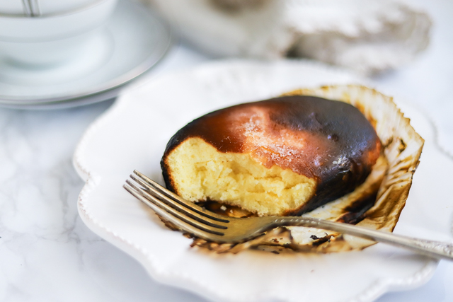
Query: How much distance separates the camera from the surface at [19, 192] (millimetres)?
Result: It's roughly 261 millimetres from the lens.
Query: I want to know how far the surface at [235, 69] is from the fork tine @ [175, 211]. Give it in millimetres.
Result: I get 117 millimetres.
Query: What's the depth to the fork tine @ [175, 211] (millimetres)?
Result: Its depth is about 237 millimetres.
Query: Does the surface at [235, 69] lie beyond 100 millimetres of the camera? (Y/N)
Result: Y
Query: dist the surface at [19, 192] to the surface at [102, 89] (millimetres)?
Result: About 67 millimetres, straight-line.
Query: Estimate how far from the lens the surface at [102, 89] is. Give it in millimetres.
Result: Around 298 millimetres.
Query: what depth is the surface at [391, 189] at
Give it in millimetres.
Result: Somewhere near 255 millimetres.
